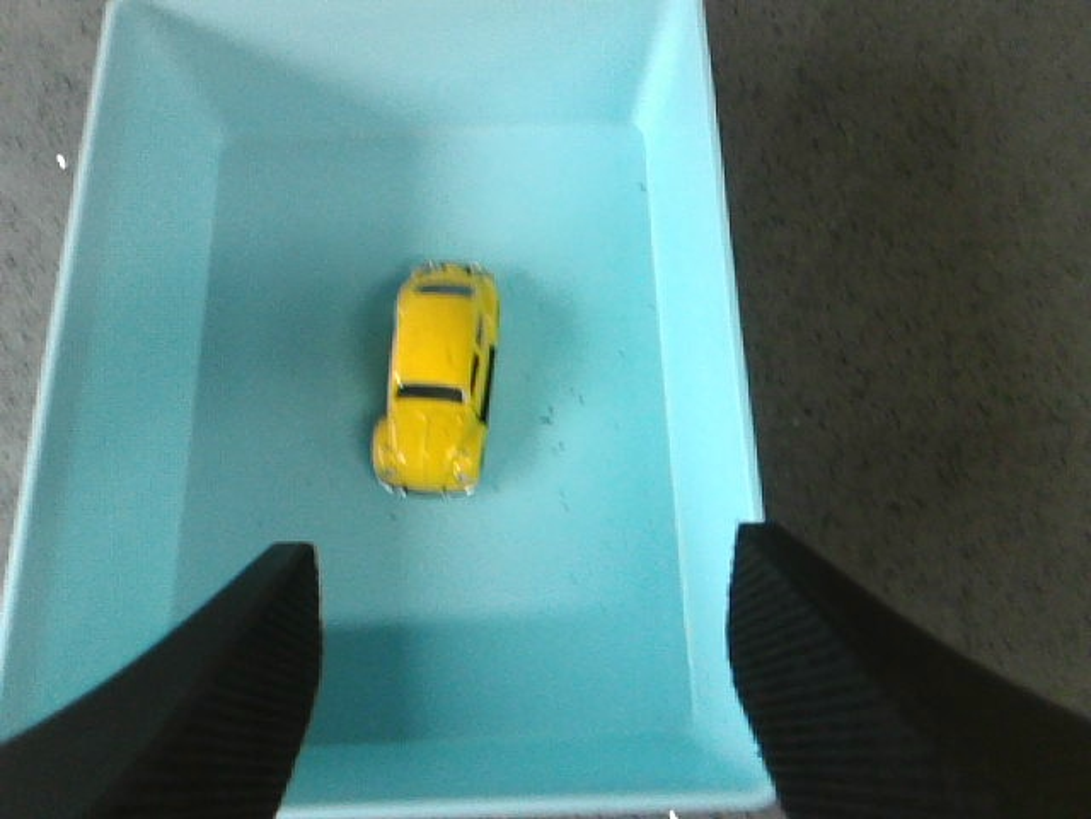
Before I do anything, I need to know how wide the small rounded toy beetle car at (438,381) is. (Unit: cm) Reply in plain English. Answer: A gripper closing on the small rounded toy beetle car at (438,381) needs an opening of about 4.2 cm.
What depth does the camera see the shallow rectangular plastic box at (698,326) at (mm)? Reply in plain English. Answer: The camera sees the shallow rectangular plastic box at (698,326) at a depth of 338 mm.
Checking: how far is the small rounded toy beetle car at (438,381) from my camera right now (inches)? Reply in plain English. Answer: The small rounded toy beetle car at (438,381) is at a depth of 13.5 in.
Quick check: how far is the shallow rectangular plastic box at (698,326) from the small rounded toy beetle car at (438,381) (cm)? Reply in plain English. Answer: The Euclidean distance from the shallow rectangular plastic box at (698,326) to the small rounded toy beetle car at (438,381) measures 10.8 cm.
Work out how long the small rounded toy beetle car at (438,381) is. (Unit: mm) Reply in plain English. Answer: Judging from the image, the small rounded toy beetle car at (438,381) is about 102 mm long.
